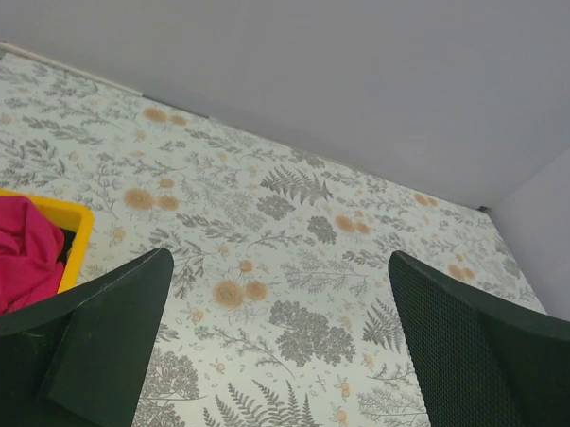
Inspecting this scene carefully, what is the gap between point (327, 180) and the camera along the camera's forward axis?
0.75 m

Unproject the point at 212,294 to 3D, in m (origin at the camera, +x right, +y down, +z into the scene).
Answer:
(-0.091, 0.101, 0.464)

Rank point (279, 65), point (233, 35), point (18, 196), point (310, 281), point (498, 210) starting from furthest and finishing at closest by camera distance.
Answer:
1. point (498, 210)
2. point (279, 65)
3. point (233, 35)
4. point (310, 281)
5. point (18, 196)

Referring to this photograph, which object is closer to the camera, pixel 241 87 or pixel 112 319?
pixel 112 319

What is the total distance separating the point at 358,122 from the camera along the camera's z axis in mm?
778

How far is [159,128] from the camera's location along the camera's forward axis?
2.046 feet

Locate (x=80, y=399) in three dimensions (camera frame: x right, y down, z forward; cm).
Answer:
(-4.7, 4.3, 8.5)

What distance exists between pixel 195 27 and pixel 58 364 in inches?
25.31

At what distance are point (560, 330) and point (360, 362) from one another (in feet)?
1.53

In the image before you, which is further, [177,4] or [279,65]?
[279,65]

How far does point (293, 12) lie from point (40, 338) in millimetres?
649

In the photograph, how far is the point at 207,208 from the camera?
55.5cm

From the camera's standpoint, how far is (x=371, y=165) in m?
0.87

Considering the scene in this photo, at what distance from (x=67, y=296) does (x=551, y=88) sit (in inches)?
37.22

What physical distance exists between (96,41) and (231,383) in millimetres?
577

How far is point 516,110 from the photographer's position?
0.79 meters

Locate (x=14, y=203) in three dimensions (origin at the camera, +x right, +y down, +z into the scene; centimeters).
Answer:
(-25.3, -0.9, 34.0)

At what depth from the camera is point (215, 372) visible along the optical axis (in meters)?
0.40

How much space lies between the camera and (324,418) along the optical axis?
16.72 inches

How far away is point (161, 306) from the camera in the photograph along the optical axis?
139mm

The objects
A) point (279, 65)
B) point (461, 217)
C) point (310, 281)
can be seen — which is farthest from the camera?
point (461, 217)

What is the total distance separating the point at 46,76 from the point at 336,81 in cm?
49.6
